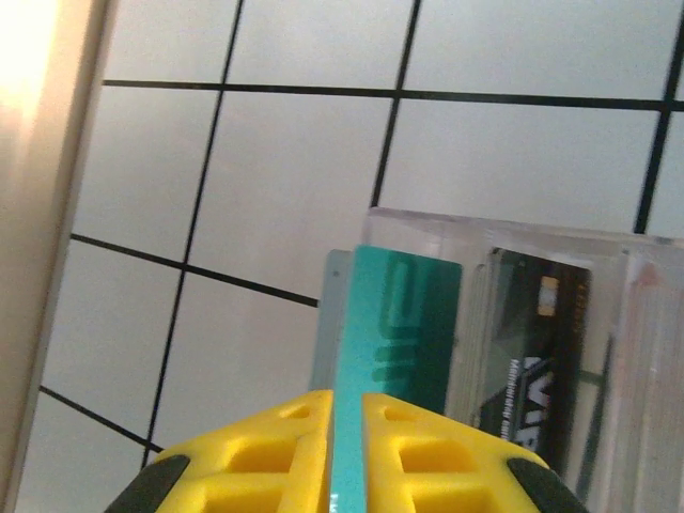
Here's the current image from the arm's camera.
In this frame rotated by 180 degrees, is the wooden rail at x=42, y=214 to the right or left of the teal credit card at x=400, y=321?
Right.
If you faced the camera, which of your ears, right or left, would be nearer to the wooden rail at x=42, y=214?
Right.
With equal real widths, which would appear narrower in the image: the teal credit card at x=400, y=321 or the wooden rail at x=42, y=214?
The wooden rail.
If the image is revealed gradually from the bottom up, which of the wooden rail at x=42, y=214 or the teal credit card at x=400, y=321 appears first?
The teal credit card.
